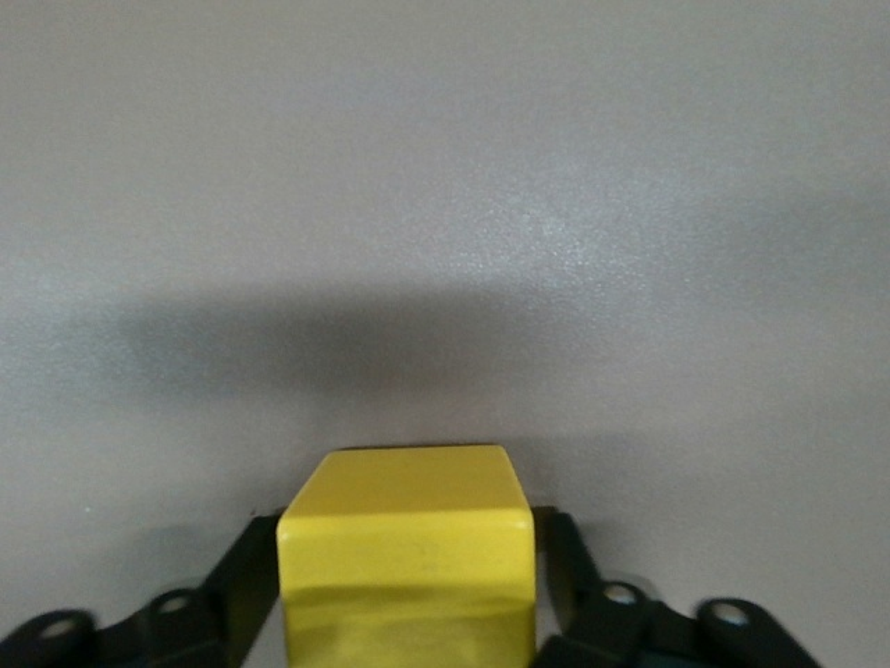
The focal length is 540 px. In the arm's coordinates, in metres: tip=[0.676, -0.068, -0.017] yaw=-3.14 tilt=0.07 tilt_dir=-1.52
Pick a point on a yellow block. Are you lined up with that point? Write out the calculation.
Yellow block: at (406, 537)
Where the gripper would land: (413, 532)
Gap right in the picture ~ 0.003 m
Gap up in the picture ~ 0.024 m
Picture right, in the arm's axes = (cos(yaw), sin(yaw)) = (cos(-3.14), sin(-3.14)) = (-1.000, -0.002)
Picture up, in the arm's axes = (-sin(yaw), cos(yaw)) = (0.002, -1.000)
Move = gap right * picture right + gap up * picture up = 0.003 * (-1.000, -0.002) + 0.024 * (0.002, -1.000) = (-0.003, -0.024) m
Goal = tip + move = (0.676, -0.068) + (-0.003, -0.024) = (0.673, -0.092) m
Distance to move = sqrt((-0.003)**2 + (-0.024)**2) = 0.024 m
Lined up (within 0.02 m)? 0.024 >= 0.02, so no
